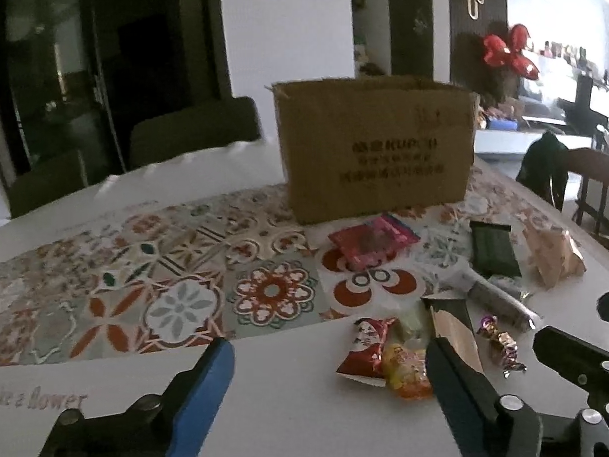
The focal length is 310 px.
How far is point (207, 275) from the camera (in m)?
0.295
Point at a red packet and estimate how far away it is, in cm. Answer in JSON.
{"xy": [365, 346], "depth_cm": 19.8}
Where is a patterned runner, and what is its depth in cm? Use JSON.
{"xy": [133, 281], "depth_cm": 29.5}
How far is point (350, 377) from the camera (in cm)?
18.7
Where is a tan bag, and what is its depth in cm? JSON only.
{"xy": [552, 253], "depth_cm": 24.4}
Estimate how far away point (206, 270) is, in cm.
30.1
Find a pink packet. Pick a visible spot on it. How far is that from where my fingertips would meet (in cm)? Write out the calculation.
Where the fingertips would meet: pixel (328, 340), depth ≈ 13.1 cm
Pink packet: pixel (373, 241), depth ≈ 29.7 cm
Forward = object depth − fingertip depth = 29.7 − 13.1 = 16.6 cm
Right of the fingertips ≈ 4.3 cm
Down from the fingertips ≈ -5.4 cm
Straight-line distance = √(forward² + right² + down²) = √(16.6² + 4.3² + (-5.4)²) = 18.0 cm
